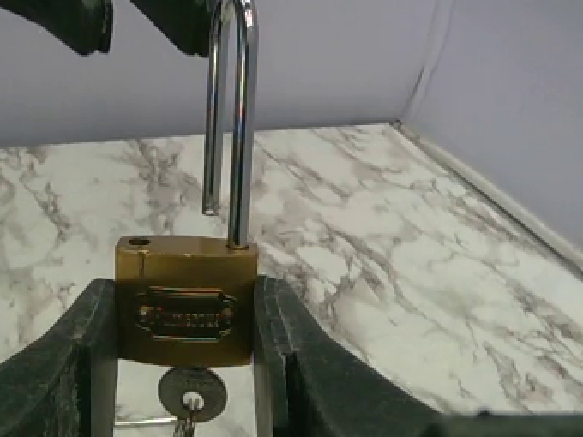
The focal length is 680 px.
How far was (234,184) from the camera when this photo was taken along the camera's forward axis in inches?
5.69

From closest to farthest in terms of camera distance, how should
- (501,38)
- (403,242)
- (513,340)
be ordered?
(513,340), (403,242), (501,38)

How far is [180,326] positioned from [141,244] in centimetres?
2.0

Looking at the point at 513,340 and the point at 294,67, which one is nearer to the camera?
the point at 513,340

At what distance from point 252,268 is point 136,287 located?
0.024 meters

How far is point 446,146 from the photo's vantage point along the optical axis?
0.921 metres

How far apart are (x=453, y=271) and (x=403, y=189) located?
151 mm

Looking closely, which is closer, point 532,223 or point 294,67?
point 532,223

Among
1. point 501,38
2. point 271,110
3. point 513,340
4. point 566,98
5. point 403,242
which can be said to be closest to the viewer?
point 513,340

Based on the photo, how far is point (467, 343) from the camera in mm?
587

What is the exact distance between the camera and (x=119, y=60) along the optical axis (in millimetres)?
755

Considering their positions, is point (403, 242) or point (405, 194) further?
point (405, 194)

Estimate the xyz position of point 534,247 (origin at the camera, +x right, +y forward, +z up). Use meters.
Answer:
(0.254, 0.741, -0.030)

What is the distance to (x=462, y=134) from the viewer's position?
89.3cm

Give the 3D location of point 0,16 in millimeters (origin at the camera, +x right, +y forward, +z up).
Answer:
(-302, 671, 211)

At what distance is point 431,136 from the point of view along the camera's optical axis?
94.6 centimetres

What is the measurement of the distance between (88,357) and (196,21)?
0.096 m

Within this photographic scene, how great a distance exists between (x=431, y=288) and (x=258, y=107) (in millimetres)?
356

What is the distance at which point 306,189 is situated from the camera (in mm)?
754

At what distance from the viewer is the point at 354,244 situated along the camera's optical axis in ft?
2.236

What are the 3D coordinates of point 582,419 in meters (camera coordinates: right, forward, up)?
(0.015, 0.036, -0.010)

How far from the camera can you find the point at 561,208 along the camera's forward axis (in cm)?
77.1

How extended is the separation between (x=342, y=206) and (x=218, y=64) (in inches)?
23.67
